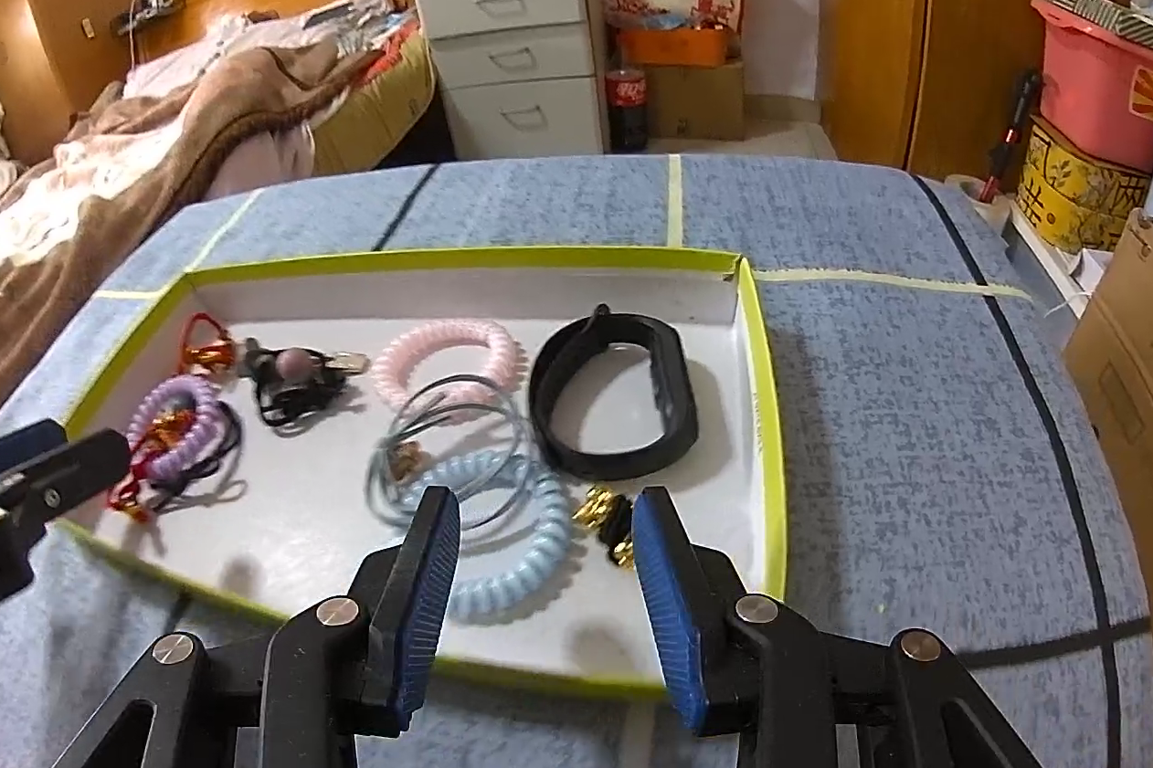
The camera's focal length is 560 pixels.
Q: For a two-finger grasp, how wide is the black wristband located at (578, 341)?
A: 5.1 centimetres
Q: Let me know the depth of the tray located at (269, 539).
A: 16.9 centimetres
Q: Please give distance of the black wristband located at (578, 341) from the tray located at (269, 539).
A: 12.8 centimetres
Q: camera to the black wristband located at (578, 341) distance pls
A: 19.4 centimetres
